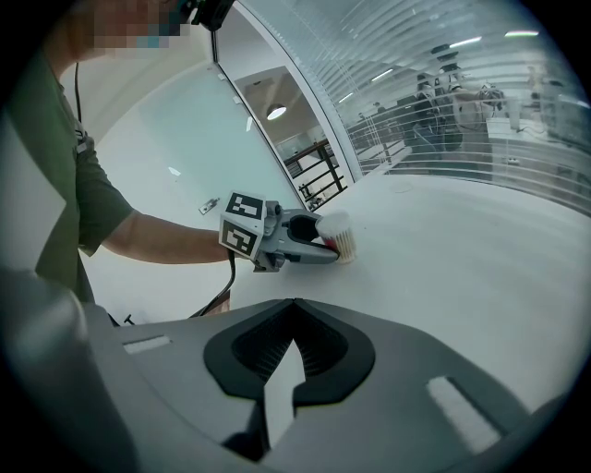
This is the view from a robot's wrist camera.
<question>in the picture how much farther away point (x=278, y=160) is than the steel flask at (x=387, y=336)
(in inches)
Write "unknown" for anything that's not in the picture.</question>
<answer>unknown</answer>
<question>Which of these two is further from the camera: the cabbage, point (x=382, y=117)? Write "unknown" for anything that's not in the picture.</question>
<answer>unknown</answer>
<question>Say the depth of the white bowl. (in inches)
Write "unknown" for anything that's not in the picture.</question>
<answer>unknown</answer>
<question>If I'm looking through this camera, how far away is point (x=209, y=298), in inches?</question>
<answer>55.6</answer>
<question>Can you see the container?</question>
<answer>yes</answer>
